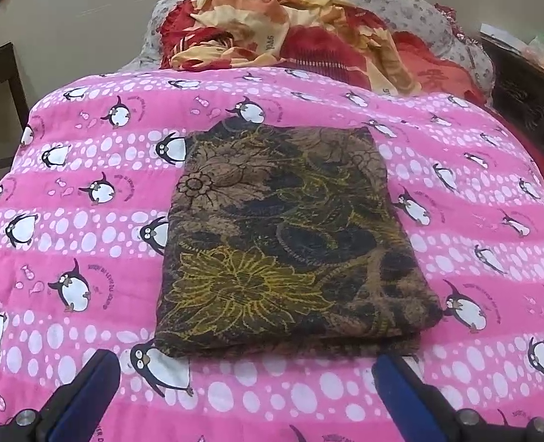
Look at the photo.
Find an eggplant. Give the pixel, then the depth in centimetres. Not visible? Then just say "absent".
absent
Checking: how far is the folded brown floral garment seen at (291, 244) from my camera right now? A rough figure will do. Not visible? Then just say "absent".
24cm.
